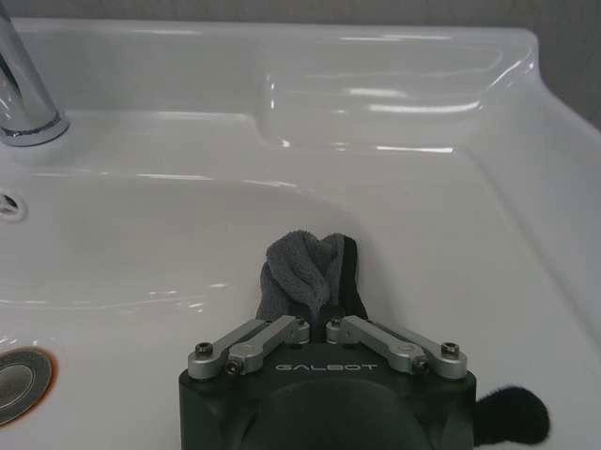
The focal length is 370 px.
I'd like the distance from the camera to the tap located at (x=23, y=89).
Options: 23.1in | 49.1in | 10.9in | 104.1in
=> 10.9in
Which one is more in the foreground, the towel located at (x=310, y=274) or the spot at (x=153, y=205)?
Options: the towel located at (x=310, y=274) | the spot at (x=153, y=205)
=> the towel located at (x=310, y=274)
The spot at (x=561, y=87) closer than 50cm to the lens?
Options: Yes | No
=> Yes
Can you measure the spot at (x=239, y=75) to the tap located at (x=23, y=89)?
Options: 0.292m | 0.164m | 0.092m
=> 0.164m
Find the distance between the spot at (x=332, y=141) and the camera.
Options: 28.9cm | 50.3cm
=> 28.9cm
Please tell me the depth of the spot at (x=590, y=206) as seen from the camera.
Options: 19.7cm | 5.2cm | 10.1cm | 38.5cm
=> 19.7cm
